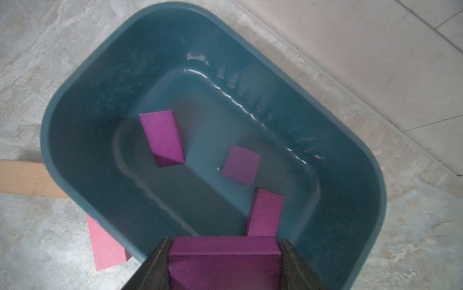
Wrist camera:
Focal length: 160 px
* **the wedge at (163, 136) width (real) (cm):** 3
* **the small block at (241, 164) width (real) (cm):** 3
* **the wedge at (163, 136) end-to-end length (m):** 0.05
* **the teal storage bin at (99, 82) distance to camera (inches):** 5
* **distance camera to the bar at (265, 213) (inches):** 7
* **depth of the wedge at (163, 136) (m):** 0.16
